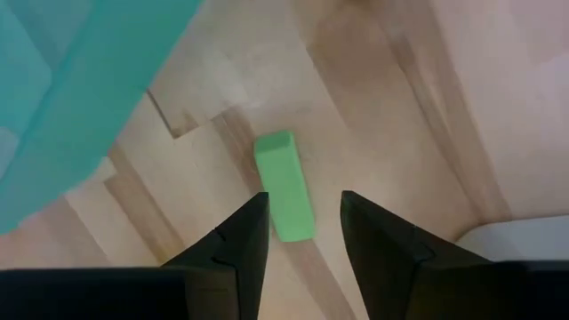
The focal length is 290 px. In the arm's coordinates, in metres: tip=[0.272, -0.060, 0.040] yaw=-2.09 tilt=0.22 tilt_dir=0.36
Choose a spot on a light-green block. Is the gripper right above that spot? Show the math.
Light-green block: pixel (284, 197)
Going straight down, the gripper lands at: (318, 171)
Gap right in the picture ≈ -0.017 m
Gap up in the picture ≈ -0.012 m
Picture right, in the arm's axes = (cos(yaw), sin(yaw)) = (cos(-2.09), sin(-2.09)) = (-0.496, -0.868)
Picture up, in the arm's axes = (-sin(yaw), cos(yaw)) = (0.868, -0.496)
Move = gap right * picture right + gap up * picture up = -0.017 * (-0.496, -0.868) + (-0.012) * (0.868, -0.496) = (-0.002, 0.021) m
New position = tip + move = (0.272, -0.060) + (-0.002, 0.021) = (0.270, -0.039) m
Length of the move = sqrt((-0.002)^2 + 0.021^2) = 0.021 m
Lined up (within 0.02 m)? 0.021 >= 0.02, so no
